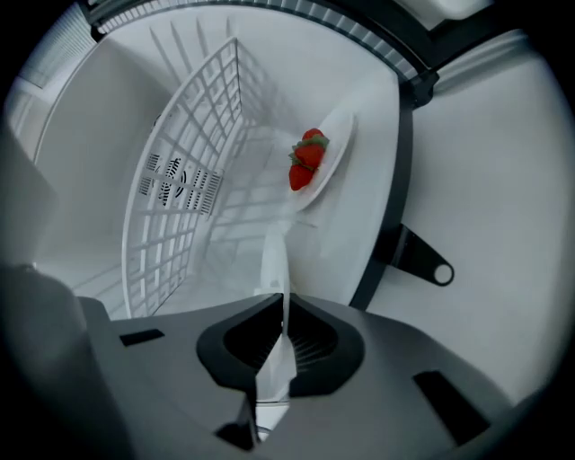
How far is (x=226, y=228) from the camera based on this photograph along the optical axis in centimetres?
25.5

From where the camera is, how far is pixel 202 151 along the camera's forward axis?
0.507ft

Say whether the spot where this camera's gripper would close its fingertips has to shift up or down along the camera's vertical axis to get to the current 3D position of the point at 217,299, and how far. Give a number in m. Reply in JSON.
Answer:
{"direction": "down", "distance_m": 0.082}

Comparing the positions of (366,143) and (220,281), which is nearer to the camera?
(366,143)

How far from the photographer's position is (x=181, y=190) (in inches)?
8.47

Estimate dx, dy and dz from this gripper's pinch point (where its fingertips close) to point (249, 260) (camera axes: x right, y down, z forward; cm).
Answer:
(-7.1, 1.4, 16.2)

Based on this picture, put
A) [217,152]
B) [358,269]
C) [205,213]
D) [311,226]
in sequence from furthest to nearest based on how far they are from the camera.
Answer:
1. [205,213]
2. [217,152]
3. [311,226]
4. [358,269]

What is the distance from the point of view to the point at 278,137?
0.248 metres

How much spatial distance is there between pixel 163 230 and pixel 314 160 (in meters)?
0.203

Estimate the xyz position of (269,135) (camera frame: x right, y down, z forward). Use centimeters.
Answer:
(-3.5, -18.8, 24.6)

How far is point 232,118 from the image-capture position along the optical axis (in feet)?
0.647

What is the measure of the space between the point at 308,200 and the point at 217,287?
248 mm

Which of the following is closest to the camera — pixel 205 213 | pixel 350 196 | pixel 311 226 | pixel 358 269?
pixel 358 269

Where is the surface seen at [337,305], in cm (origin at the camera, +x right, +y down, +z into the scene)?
(3.4, 5.3, 8.2)

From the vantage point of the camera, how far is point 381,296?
98mm

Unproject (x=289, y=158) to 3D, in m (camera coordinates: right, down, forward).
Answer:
(0.005, -0.139, 0.258)

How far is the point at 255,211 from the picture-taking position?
0.857ft

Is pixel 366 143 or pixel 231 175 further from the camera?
pixel 231 175

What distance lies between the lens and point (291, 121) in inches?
8.24

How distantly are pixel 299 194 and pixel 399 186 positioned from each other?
0.126m

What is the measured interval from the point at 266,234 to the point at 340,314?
217mm

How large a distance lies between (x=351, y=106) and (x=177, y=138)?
19.3 cm

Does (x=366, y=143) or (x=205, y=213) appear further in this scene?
(x=205, y=213)

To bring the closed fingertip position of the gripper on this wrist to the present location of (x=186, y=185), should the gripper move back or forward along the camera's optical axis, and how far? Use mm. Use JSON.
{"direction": "forward", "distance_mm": 45}

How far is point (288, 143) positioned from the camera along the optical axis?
253 millimetres

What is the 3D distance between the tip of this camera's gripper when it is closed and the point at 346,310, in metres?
0.055

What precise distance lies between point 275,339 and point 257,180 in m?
0.250
